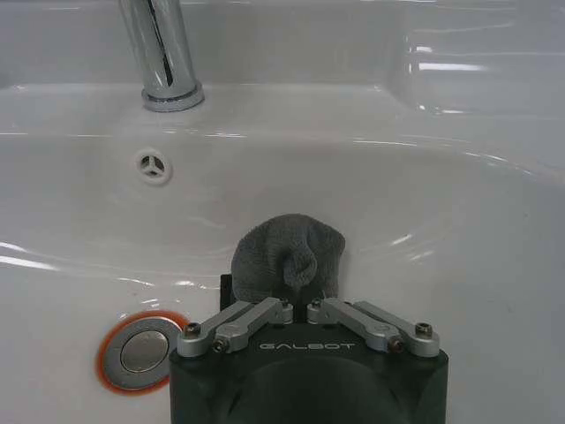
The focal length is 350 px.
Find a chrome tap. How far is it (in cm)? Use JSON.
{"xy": [154, 21], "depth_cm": 23.7}
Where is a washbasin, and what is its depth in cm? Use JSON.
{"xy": [440, 185], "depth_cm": 23.2}
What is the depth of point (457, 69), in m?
0.262
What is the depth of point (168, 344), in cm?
26.4
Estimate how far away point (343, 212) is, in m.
0.256
